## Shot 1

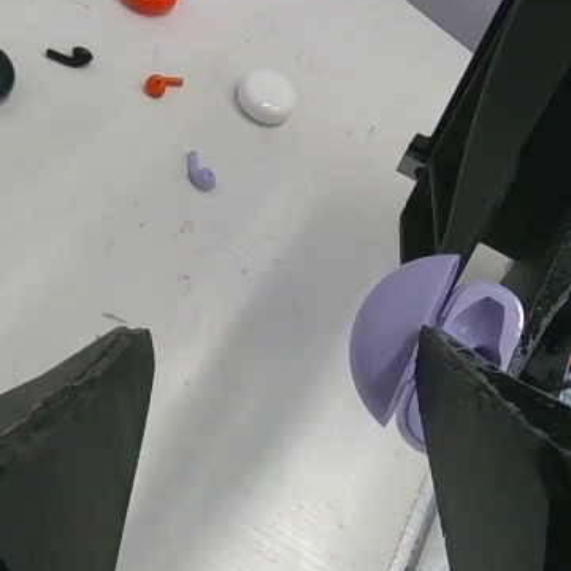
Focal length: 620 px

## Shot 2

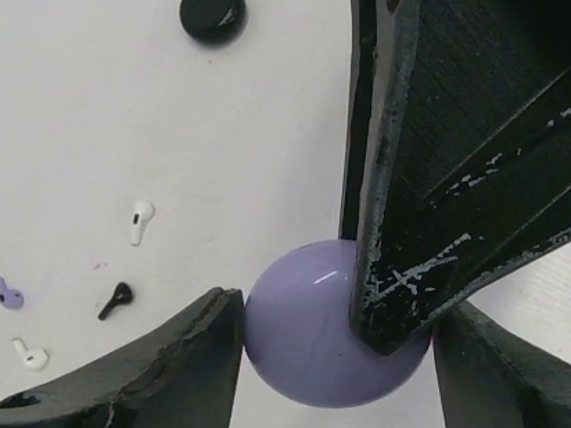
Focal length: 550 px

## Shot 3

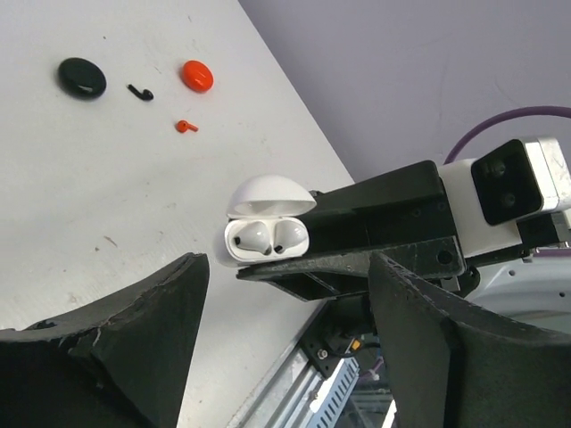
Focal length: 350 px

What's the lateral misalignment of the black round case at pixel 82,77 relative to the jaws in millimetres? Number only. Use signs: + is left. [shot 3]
233
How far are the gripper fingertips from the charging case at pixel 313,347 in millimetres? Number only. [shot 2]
20
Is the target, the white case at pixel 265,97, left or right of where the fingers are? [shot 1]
left
